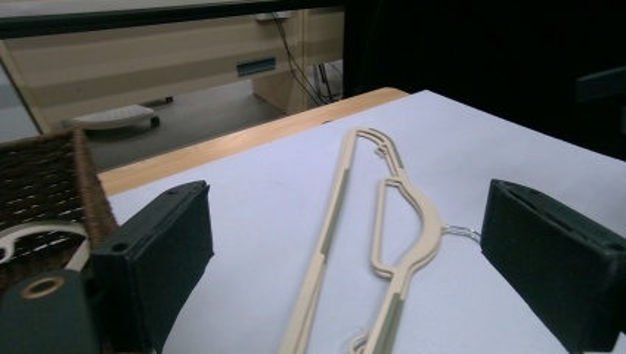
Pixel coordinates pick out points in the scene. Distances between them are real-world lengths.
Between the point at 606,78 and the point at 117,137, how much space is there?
1.950 m

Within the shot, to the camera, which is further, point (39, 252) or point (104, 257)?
point (39, 252)

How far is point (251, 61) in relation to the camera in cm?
153.6

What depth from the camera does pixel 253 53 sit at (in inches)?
59.77

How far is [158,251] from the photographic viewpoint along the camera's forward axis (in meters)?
0.070

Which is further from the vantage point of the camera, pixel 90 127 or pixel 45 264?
pixel 90 127

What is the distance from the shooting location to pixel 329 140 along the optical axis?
51.4 cm

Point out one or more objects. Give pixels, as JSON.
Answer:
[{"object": "hanger", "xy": [332, 214]}]

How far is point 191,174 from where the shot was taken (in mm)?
432

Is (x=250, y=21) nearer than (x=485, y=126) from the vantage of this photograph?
No

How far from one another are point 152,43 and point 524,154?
4.362ft

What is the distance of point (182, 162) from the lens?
0.490 meters

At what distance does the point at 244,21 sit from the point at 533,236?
61.24 inches

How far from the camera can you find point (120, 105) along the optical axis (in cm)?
130.3

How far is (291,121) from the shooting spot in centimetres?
60.9

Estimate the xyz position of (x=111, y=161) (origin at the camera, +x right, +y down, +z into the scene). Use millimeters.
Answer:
(-972, -74, 1530)

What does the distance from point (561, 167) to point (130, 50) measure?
1399mm

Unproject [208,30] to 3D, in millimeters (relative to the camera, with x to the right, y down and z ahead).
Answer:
(-445, -624, 1354)
